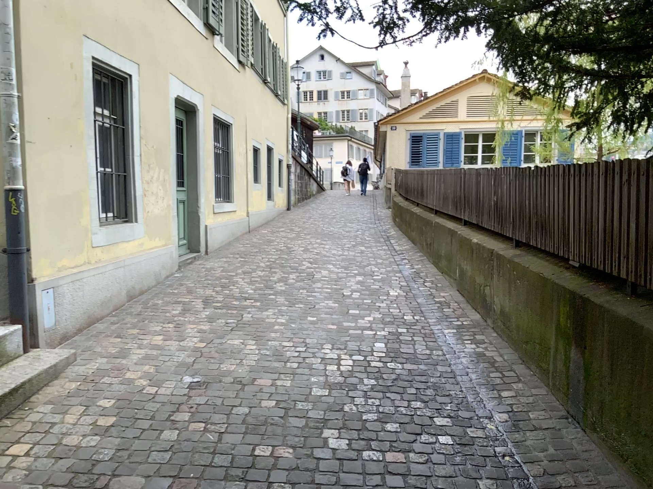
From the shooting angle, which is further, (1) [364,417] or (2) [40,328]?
(2) [40,328]

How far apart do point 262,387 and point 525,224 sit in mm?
2257

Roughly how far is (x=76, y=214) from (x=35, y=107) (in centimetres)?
92

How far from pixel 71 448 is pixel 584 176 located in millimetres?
3003

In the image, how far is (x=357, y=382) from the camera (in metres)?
3.52

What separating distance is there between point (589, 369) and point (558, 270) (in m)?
0.73

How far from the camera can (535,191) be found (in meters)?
3.78

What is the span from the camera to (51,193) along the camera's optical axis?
3.91 meters

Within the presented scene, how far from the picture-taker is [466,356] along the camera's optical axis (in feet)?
13.1

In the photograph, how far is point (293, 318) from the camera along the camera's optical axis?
16.0 feet

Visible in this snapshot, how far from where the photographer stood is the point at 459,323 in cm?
485

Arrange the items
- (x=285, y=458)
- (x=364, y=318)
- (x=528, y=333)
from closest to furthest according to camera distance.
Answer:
1. (x=285, y=458)
2. (x=528, y=333)
3. (x=364, y=318)

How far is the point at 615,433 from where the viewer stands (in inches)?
99.5

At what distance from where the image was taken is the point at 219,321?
4754 millimetres

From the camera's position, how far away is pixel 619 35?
9.51 feet

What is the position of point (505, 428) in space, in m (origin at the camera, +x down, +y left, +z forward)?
(0.99, -0.99, 2.93)

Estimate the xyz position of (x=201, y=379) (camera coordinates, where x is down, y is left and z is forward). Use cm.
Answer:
(86, 76, 347)

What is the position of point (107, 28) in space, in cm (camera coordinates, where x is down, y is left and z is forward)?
(-198, 195, 496)

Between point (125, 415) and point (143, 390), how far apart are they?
0.33m

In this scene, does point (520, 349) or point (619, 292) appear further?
point (520, 349)

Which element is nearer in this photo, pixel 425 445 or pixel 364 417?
pixel 425 445

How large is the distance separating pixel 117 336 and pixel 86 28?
2542 millimetres

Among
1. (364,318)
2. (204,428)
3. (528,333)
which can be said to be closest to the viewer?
(204,428)
